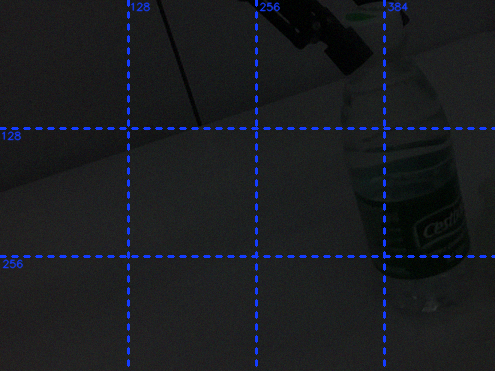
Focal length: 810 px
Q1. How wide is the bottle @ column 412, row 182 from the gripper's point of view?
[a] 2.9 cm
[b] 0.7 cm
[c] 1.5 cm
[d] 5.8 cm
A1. [d] 5.8 cm

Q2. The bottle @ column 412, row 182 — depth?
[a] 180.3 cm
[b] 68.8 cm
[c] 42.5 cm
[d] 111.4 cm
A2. [c] 42.5 cm

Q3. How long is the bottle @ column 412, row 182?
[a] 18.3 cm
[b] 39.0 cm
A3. [a] 18.3 cm

